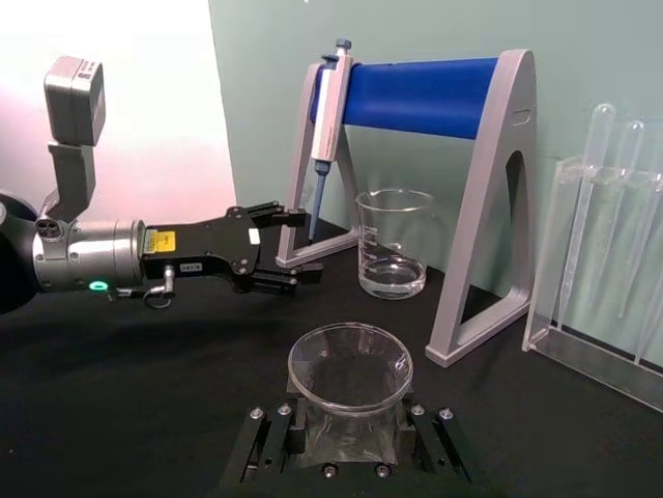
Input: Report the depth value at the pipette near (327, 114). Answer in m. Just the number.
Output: 0.473
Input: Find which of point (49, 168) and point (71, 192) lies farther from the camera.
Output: point (49, 168)
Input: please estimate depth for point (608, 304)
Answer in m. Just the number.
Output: 0.392
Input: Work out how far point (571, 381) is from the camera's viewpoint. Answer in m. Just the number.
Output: 0.359
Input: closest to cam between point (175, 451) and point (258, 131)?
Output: point (175, 451)
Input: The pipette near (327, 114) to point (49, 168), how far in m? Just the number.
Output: 0.711
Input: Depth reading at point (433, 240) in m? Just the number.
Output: 0.569
